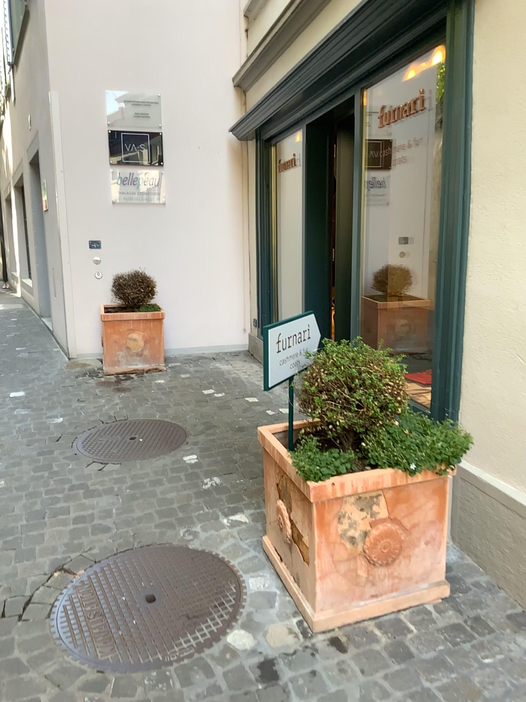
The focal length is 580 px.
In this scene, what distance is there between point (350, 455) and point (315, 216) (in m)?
2.80

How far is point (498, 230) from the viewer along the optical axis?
2.14 metres

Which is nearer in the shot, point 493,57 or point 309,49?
point 493,57

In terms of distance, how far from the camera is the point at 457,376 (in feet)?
7.97

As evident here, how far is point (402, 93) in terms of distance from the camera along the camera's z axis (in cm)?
292

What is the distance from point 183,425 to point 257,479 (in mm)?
994

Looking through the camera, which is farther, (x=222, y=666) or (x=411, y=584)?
(x=411, y=584)

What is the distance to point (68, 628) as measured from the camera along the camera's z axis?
6.88 ft

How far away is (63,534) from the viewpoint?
8.72 ft

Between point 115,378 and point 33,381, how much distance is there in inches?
27.3

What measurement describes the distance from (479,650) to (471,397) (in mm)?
913

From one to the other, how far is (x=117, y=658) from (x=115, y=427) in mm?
2091

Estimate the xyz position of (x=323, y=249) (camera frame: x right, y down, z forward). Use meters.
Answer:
(0.45, -0.76, 4.46)

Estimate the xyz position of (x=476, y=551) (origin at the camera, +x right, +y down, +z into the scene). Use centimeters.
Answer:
(85, 81, 235)

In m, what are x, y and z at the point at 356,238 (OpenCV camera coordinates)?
(0.56, -0.67, 3.56)

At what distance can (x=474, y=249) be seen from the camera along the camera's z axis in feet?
7.52

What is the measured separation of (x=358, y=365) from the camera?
2080mm

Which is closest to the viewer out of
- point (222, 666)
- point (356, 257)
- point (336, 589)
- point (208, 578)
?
point (222, 666)

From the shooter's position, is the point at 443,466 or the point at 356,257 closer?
the point at 443,466

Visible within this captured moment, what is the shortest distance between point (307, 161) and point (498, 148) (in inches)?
99.4

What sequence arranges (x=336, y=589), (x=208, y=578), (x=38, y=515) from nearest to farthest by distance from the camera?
(x=336, y=589)
(x=208, y=578)
(x=38, y=515)

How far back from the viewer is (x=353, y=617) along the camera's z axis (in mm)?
2059

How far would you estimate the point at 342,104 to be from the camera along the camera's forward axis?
3.73 m
